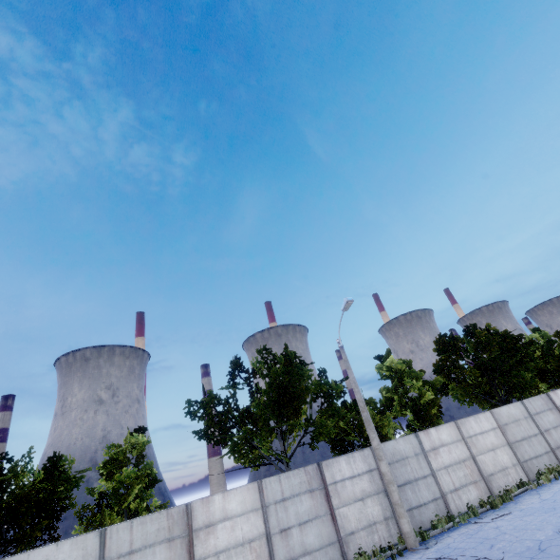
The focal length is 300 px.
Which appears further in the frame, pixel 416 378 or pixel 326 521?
pixel 416 378

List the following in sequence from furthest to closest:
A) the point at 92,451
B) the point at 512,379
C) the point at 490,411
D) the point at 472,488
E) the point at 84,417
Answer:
the point at 84,417 > the point at 92,451 > the point at 512,379 > the point at 490,411 > the point at 472,488

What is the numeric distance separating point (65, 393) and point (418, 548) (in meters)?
93.0

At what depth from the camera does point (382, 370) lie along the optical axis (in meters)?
20.8

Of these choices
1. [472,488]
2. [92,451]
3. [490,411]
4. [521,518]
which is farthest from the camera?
[92,451]

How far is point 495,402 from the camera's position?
23819 millimetres

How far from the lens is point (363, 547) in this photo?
42.0ft

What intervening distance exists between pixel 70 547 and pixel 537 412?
25142 millimetres

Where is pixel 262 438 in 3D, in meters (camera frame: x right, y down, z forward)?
(-0.97, 9.02, 17.36)

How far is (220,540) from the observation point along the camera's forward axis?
38.7 feet

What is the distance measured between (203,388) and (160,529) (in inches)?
334

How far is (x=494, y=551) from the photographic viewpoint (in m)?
9.78

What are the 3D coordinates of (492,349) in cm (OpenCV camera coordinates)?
(1653, 553, 2338)

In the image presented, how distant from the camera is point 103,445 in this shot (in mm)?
72421

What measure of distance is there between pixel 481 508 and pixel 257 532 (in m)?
10.5

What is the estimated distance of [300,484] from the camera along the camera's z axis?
532 inches

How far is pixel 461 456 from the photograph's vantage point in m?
16.1

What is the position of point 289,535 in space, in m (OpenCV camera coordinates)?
(0.38, 10.38, 12.41)

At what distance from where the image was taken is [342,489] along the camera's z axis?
13.8 m

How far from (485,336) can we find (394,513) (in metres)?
16.0

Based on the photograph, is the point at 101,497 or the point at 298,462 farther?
the point at 298,462

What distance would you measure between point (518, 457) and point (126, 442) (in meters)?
21.6

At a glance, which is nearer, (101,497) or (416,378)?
(101,497)
